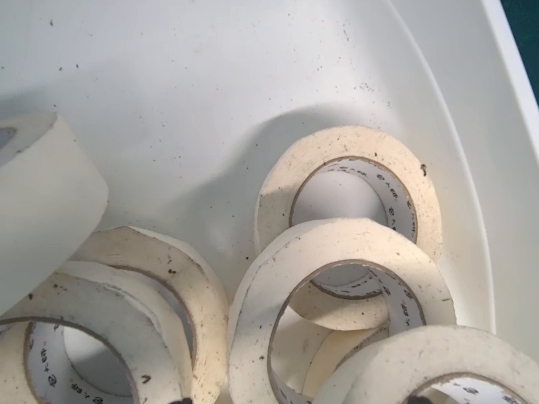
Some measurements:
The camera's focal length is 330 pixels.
Can you tell me the distance from the gripper's fingers to the art tape at 164,258 in m? Answer in JSON.
=> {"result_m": 0.106}
How far does the hand have to reach forward to get level with the masking tape roll at 319,244 in m? Answer in JSON.
=> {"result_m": 0.066}
What horizontal-and-vertical displacement aligns the gripper with the masking tape roll at 319,244 in m? Answer in JSON. Positive means right and up.
=> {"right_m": 0.007, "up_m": 0.005}
